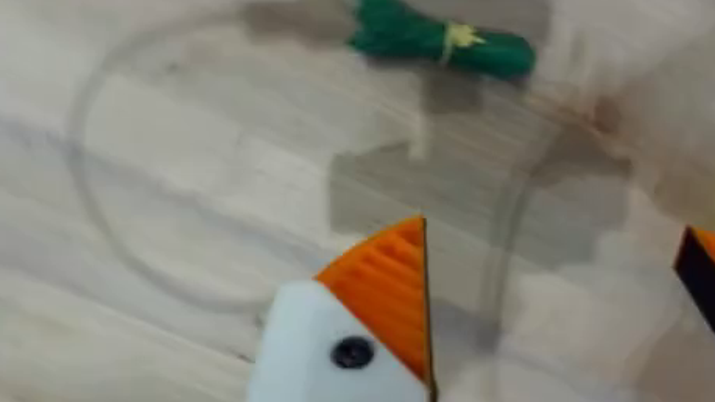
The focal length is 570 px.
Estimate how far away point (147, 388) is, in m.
0.364
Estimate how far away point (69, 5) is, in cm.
30.6
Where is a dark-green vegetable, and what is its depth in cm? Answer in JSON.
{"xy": [438, 41], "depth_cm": 30.7}
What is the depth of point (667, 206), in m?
0.364
